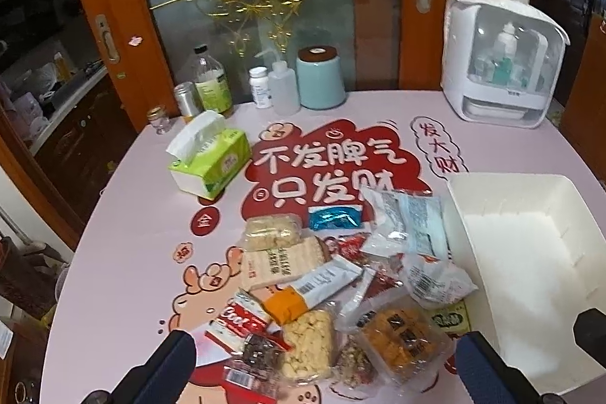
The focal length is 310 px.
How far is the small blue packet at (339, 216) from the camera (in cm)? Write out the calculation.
Physical size ~ 8.0 cm
Endpoints: (309, 218), (361, 216)
Size in pixels = sqrt((361 - 309)**2 + (218 - 216)**2) = 52 px
Depth = focal length * physical size / size in pixels = 310 * 8.0 / 52 = 47.7 cm
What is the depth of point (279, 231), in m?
0.430
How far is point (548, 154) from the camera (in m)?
0.555
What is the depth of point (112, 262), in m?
0.467
